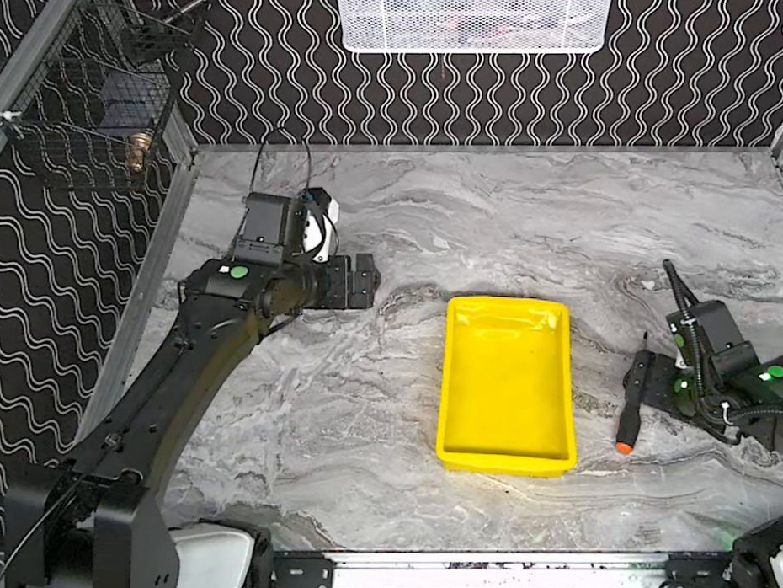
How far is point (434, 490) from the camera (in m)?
0.836
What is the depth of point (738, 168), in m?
1.208
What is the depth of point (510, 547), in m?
0.794
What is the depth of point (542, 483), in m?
0.840
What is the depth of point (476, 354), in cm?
96.1
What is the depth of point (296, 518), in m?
0.816
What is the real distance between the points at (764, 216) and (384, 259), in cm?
68.7
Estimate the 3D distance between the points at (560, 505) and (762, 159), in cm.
78.2
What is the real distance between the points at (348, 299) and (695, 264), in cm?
62.2
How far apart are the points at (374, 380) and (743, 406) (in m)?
0.524
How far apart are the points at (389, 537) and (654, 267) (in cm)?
59.2
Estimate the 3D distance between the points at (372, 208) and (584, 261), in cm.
38.7
